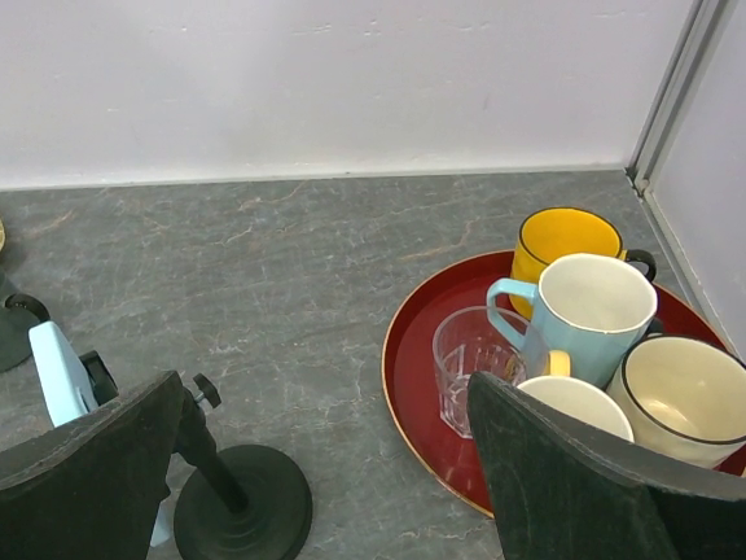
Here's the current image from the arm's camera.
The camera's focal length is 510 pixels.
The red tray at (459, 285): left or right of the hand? right
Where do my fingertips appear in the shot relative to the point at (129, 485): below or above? above
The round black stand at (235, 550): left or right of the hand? left
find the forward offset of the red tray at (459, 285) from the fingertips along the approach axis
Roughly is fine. 0.29 m
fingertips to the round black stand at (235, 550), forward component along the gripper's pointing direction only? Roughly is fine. 0.03 m
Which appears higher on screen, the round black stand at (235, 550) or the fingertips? the fingertips
